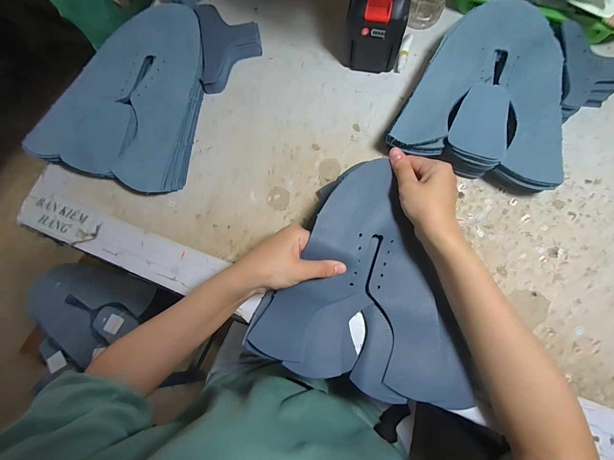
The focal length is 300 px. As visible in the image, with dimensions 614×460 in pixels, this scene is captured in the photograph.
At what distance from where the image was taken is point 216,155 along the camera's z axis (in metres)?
0.425

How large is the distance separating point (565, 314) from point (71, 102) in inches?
27.24

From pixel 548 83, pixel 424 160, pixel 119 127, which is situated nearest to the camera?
pixel 424 160

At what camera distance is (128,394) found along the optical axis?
1.016 feet

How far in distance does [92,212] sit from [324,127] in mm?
343

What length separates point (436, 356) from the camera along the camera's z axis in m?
0.330

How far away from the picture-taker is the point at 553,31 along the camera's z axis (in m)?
0.394

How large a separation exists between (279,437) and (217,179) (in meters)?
0.309

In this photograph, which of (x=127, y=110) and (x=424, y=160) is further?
(x=127, y=110)

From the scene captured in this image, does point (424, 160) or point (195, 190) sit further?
point (195, 190)

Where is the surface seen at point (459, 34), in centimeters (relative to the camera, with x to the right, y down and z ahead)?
(20.4, -26.1, 39.9)

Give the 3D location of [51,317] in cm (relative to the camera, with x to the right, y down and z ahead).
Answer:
(-58.5, 20.1, 68.3)

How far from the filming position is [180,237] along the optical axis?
39.3 cm

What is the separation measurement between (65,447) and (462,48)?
0.586 meters

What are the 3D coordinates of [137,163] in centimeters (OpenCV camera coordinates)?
(-22.7, -8.9, 40.0)

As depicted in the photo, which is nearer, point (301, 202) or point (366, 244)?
point (366, 244)

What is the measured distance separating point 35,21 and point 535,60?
2.033 metres

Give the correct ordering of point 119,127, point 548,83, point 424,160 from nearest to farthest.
point 424,160 → point 548,83 → point 119,127

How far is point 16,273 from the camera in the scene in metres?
1.531

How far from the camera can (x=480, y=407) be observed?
32.0cm

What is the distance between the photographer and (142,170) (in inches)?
15.63

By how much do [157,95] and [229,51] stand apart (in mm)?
124

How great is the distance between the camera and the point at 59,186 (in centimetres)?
42.3
